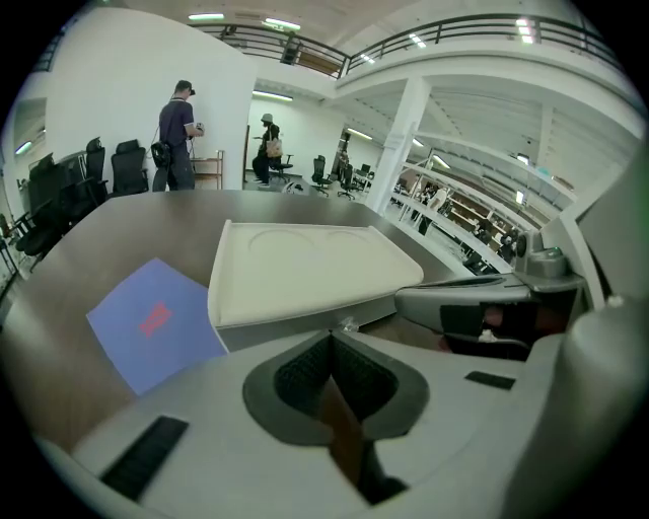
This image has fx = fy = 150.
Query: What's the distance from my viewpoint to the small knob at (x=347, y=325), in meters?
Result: 0.159m.
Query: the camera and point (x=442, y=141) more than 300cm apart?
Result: No.
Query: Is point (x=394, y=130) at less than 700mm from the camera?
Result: No.
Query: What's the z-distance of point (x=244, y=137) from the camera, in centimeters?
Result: 167.8cm.
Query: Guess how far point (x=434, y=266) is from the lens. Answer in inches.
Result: 16.2in.
